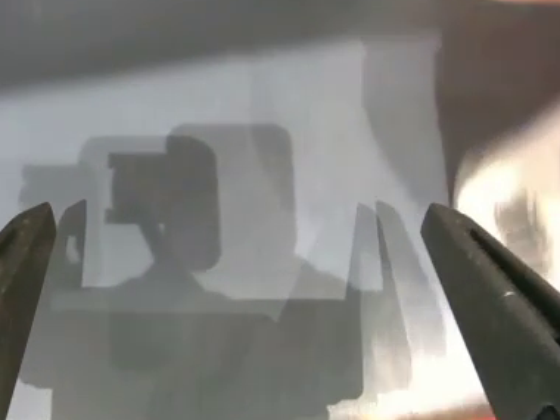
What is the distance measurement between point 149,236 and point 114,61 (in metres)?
0.072

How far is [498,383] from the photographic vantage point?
0.322 ft

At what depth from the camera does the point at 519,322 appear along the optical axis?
3.56 inches

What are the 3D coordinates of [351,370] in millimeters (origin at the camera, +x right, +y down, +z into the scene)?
(21, 49, 149)

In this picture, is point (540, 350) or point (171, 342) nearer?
point (540, 350)

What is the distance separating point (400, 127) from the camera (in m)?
0.180

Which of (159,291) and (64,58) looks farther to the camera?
(64,58)

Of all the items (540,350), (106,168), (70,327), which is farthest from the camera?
(106,168)

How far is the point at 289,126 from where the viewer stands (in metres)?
0.176

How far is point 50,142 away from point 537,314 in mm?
151

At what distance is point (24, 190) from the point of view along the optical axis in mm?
154

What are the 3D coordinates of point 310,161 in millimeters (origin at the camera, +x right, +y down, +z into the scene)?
(10, -17, 172)

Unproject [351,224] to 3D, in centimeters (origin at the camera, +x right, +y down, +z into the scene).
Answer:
(2.3, 0.5, 16.5)

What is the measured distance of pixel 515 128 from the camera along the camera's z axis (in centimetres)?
18.7

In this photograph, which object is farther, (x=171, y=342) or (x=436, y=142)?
(x=436, y=142)

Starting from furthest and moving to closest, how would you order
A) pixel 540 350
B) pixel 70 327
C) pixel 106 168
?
pixel 106 168 > pixel 70 327 > pixel 540 350

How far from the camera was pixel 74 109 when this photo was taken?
0.168 metres

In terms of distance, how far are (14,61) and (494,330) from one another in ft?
0.586

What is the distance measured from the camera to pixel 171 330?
14.5 centimetres

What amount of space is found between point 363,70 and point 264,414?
0.126 metres

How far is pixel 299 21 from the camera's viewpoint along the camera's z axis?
19.2cm

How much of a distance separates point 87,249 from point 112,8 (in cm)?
10.0

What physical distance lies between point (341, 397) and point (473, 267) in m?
0.064
